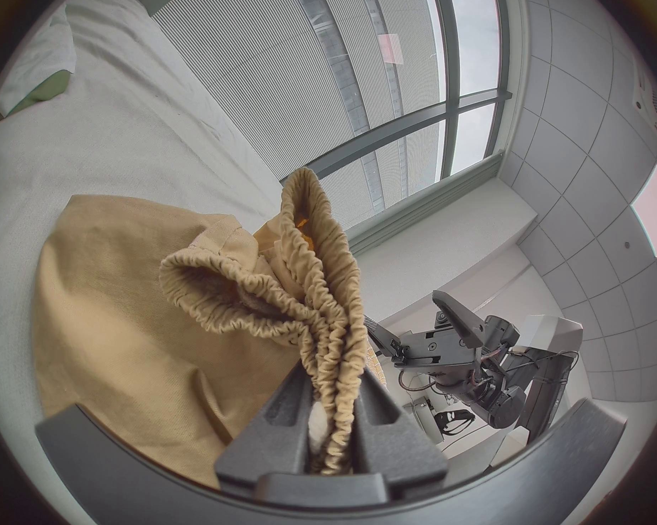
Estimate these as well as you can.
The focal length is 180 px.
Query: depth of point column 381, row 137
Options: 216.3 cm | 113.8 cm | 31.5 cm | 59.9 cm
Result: 113.8 cm
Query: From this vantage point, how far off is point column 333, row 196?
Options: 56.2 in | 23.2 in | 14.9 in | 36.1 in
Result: 56.2 in
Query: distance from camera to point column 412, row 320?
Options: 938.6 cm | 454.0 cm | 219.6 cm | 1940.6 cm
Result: 219.6 cm
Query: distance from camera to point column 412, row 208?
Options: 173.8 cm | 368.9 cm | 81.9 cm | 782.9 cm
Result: 173.8 cm
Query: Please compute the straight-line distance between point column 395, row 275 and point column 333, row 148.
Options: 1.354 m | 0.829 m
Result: 1.354 m
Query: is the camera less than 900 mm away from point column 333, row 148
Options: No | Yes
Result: No
